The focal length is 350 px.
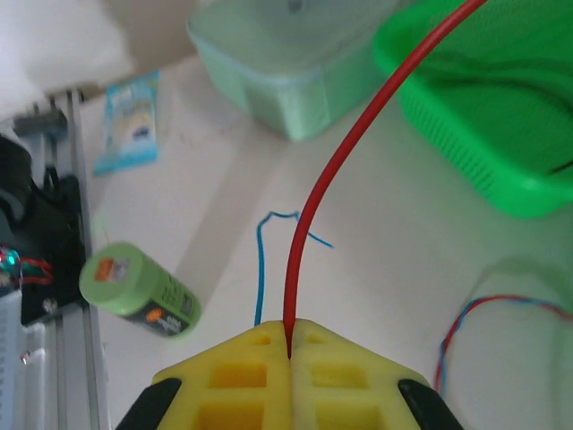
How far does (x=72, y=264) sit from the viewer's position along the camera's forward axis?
1.255 ft

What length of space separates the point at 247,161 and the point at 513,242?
11.42 inches

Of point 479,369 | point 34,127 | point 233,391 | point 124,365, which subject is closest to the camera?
point 233,391

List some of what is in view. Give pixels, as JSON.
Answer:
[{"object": "red cable", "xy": [337, 160]}, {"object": "thin blue cable", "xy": [261, 269]}]

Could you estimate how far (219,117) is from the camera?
0.481 metres

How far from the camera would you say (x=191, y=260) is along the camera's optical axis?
0.371 metres

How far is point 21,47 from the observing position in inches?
20.68

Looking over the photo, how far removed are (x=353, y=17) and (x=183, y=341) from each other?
0.387m

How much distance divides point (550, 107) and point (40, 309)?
0.581 m

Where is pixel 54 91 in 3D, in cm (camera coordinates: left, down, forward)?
(39.1, -20.9, 59.1)

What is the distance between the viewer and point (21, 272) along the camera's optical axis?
1.255ft

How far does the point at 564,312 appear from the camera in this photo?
0.276 meters

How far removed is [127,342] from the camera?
33.6cm

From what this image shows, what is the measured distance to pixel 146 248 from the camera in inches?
15.35

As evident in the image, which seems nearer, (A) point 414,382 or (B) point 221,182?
(A) point 414,382

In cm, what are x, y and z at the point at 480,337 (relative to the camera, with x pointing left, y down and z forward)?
(-15.6, 9.8, 27.9)

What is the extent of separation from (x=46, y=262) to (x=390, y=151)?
15.69 inches

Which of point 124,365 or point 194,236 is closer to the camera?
point 124,365
